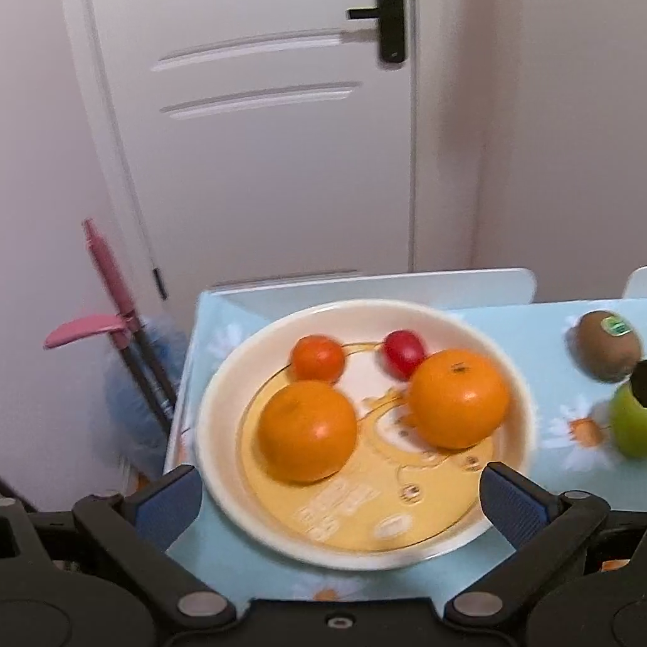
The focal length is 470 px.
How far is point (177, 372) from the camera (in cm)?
87.1
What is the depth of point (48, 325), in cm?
82.5
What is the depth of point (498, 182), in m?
1.09
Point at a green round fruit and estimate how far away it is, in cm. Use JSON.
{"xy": [641, 431], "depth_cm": 24.8}
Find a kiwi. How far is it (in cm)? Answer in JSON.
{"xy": [609, 349], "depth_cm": 30.7}
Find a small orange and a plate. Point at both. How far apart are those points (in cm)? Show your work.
Small orange: pixel (459, 397), depth ≈ 25.6 cm
Plate: pixel (404, 502), depth ≈ 26.0 cm
Offset across the image ≈ 6.8 cm
Depth offset = 26.0 − 25.6 = 0.4 cm
Total distance = √(offset across the image² + depth offset²) = √(6.8² + 0.4²) = 6.8 cm
